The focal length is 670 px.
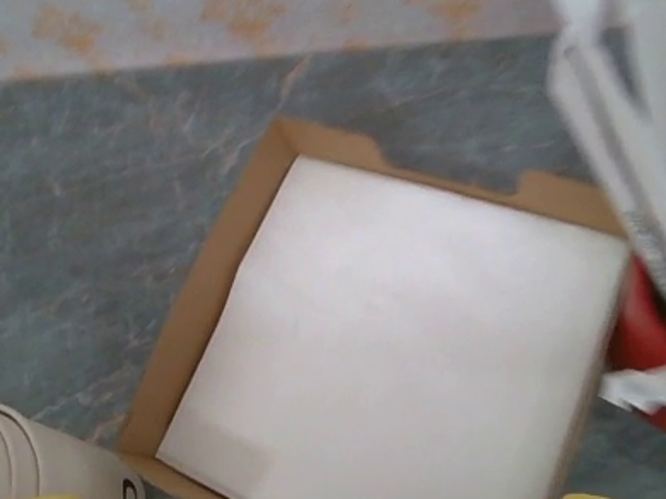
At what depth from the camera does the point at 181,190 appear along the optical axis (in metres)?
0.459

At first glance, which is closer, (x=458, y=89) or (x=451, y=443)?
(x=451, y=443)

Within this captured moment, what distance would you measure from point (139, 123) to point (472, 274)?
0.275 meters

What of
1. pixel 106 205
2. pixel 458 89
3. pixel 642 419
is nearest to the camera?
pixel 642 419

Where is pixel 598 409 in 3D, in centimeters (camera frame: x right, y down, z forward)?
(13.5, 8.1, 33.8)

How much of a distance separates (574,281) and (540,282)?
0.017 meters

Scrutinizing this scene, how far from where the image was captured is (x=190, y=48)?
49.8cm

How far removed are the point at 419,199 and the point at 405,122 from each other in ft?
0.226

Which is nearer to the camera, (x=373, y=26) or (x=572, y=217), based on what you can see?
(x=572, y=217)

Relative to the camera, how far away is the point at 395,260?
14.85 inches

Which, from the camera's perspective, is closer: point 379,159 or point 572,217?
point 572,217

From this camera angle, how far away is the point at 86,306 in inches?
17.45

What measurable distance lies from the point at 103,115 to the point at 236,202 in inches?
7.20

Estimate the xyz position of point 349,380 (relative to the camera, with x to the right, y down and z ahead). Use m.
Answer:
(0.009, 0.070, 0.357)

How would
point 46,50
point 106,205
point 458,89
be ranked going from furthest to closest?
point 46,50 → point 106,205 → point 458,89

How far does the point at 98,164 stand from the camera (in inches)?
19.24

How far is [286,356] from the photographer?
37.2 centimetres

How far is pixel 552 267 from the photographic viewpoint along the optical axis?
13.87 inches

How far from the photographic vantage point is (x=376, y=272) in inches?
14.84

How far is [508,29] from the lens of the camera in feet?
1.436

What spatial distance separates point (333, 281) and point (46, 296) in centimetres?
21.2

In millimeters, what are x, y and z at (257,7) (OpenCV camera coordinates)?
(-51, -161, 450)

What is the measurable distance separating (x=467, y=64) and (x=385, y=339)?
194mm
